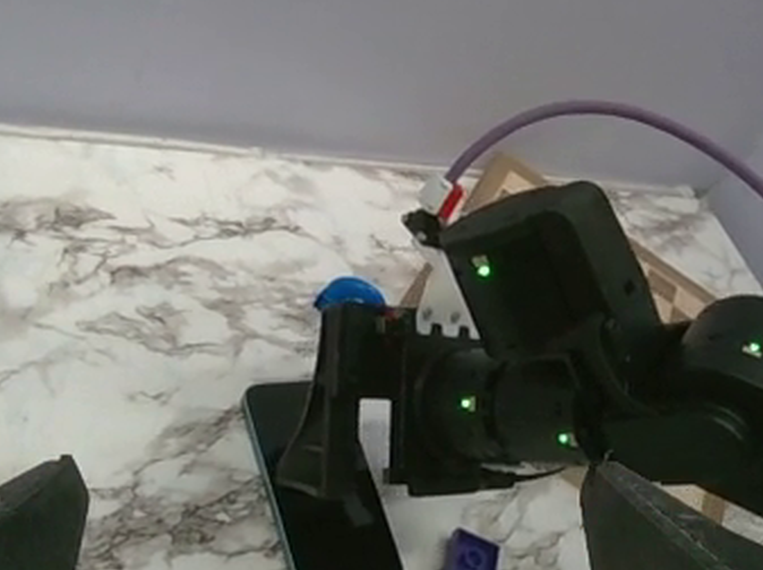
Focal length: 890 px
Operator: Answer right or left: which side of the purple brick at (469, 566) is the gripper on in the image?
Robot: left
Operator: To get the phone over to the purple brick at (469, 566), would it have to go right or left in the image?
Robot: right
